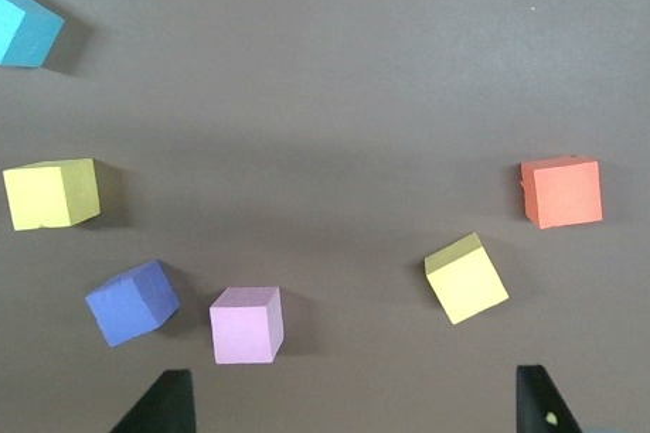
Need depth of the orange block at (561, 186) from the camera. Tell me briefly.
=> 0.524 m, roughly.
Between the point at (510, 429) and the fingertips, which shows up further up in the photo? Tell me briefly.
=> In the photo, the fingertips appear further up.
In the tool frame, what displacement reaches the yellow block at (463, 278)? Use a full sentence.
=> It's 0.084 m right, 0.086 m down and 0.370 m forward in the gripper's frame.
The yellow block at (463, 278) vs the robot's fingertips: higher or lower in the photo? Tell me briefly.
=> The yellow block at (463, 278) is higher in the photo.
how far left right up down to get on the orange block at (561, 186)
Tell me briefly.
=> Correction is 0.175 m right and 0.007 m up.
